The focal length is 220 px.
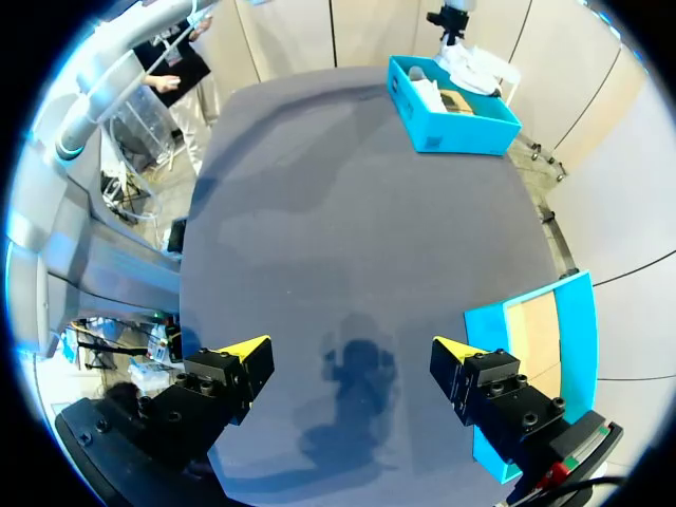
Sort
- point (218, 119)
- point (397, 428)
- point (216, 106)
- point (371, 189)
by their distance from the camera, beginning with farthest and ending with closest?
point (216, 106) → point (218, 119) → point (371, 189) → point (397, 428)

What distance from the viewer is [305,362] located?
38.6 centimetres

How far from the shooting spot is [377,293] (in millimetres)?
422

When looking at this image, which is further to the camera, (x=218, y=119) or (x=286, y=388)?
(x=218, y=119)

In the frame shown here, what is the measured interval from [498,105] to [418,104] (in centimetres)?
30.0

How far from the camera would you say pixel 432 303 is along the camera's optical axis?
413 millimetres

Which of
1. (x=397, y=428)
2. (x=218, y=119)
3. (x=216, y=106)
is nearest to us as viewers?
(x=397, y=428)

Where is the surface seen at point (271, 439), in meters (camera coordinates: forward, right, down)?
(0.333, -0.172, 0.382)

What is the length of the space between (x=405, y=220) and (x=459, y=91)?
2.151 feet

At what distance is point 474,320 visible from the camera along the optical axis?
14.06 inches

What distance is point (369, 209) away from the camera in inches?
18.64

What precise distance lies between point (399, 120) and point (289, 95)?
41.8cm

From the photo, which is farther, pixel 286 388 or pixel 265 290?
pixel 265 290

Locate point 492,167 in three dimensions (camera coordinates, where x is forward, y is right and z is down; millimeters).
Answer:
(509, 402, -267)

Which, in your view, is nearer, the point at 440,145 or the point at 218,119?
the point at 440,145

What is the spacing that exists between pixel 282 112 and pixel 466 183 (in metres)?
0.606

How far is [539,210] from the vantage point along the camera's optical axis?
1.350m

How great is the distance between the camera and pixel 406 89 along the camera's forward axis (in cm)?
46.1

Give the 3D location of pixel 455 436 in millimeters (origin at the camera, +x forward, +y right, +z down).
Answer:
(325, 220, 378)

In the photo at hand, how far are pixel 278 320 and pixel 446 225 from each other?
407 millimetres

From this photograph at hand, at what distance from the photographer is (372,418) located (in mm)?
350

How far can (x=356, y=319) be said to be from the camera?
409mm

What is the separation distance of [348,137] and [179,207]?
1676mm
